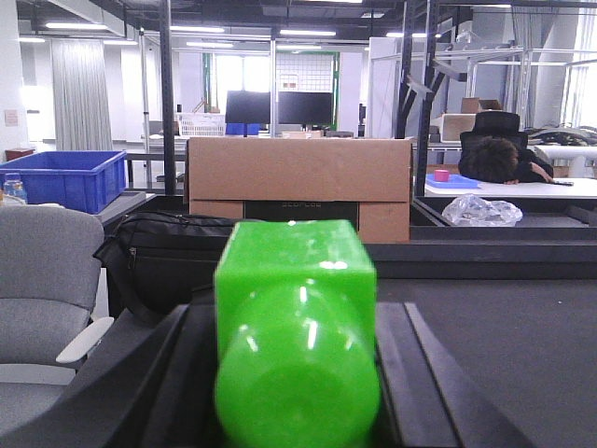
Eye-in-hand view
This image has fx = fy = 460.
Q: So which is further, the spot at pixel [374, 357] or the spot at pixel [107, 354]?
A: spot at pixel [107, 354]
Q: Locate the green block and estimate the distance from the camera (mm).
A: [296, 271], 88 millimeters
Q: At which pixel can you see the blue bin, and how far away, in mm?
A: [62, 178], 1420 millimeters
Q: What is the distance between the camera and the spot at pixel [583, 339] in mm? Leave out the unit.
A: 715
